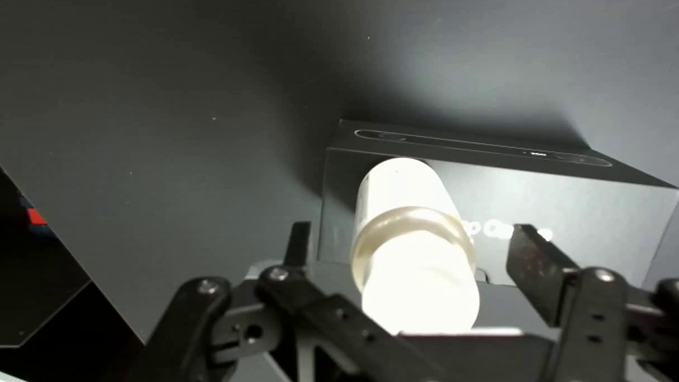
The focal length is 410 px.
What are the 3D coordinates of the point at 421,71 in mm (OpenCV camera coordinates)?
(62, -91, 312)

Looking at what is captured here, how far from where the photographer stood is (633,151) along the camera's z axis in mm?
325

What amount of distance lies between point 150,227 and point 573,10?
386 mm

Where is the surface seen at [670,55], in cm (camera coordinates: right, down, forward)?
(23.8, -9.7, 29.8)

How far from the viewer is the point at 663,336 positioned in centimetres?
11.2

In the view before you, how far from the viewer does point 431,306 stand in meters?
0.133

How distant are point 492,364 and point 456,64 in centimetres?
26.4

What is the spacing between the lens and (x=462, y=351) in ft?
0.297

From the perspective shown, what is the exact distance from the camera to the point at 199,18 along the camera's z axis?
30.9 centimetres

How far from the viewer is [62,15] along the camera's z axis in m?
0.315

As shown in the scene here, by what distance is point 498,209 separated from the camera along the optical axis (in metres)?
0.233

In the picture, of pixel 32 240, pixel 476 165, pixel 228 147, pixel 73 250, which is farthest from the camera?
pixel 32 240

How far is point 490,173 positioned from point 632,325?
123mm

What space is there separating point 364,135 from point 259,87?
10.3cm

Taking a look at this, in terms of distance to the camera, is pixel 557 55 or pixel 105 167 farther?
pixel 105 167

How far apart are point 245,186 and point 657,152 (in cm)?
33.4

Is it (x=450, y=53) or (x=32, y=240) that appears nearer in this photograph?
(x=450, y=53)

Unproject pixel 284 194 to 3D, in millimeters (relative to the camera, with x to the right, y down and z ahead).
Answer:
(-48, 3, 357)

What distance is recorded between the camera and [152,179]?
1.181ft

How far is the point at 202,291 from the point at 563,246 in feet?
0.714

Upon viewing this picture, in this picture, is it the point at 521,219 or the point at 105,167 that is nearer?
the point at 521,219

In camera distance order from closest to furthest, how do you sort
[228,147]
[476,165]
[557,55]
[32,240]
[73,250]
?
1. [476,165]
2. [557,55]
3. [228,147]
4. [73,250]
5. [32,240]

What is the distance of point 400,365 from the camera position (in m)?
0.075
